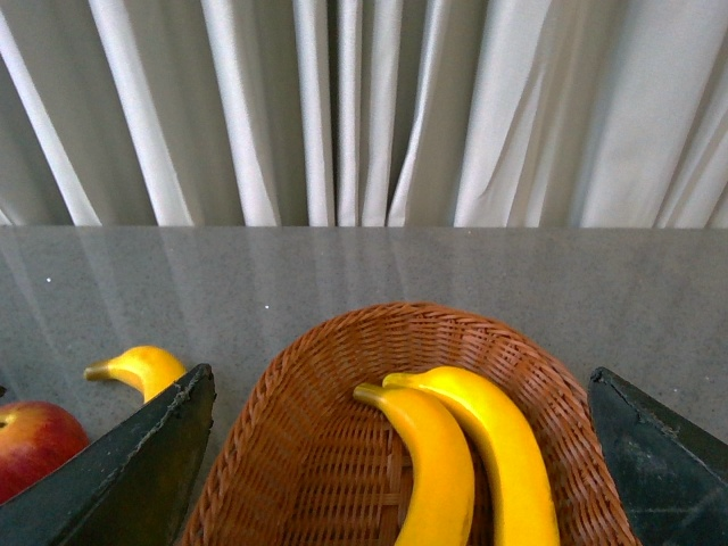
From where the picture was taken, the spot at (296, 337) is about 469 millimeters away.
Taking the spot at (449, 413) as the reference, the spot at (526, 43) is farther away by 170 millimeters.
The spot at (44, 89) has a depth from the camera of 573 millimeters.
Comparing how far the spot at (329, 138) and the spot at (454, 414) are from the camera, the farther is the spot at (329, 138).
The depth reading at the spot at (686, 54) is 508 millimeters.
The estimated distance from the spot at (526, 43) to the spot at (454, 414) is 411 millimeters.
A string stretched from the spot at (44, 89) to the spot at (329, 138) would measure 367 millimeters.
